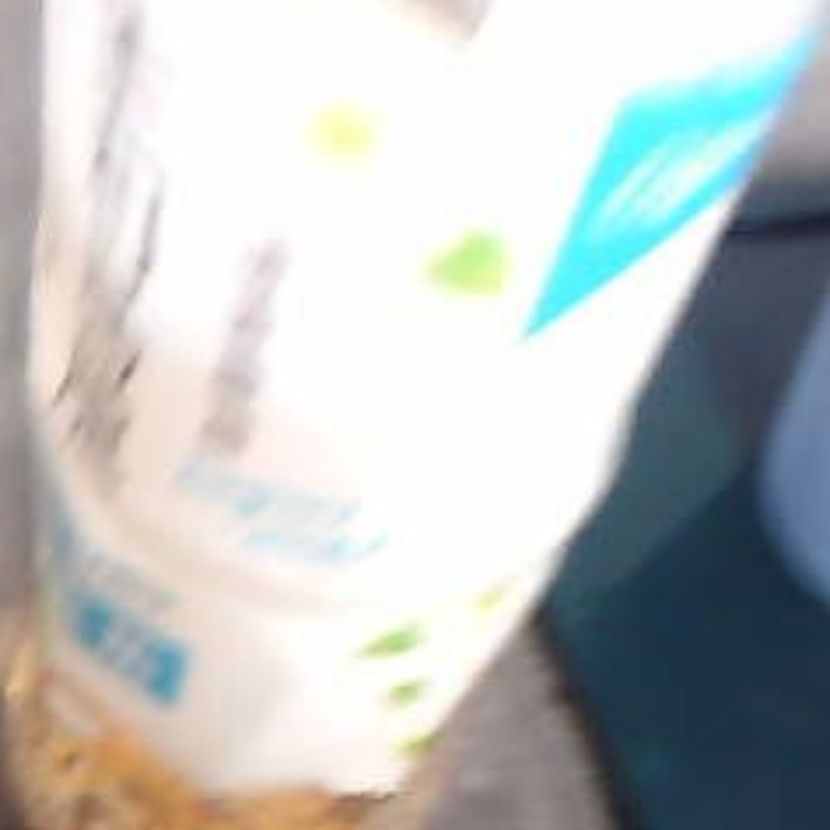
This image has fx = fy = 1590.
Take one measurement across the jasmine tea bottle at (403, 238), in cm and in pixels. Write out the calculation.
Real span ≈ 6.1 cm
Opposite edges: (39, 220), (707, 254)
Span in pixels = √((707 - 39)² + (254 - 220)²) = 669 px
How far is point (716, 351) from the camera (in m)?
0.327
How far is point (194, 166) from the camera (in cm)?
11.8
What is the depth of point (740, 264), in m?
0.345
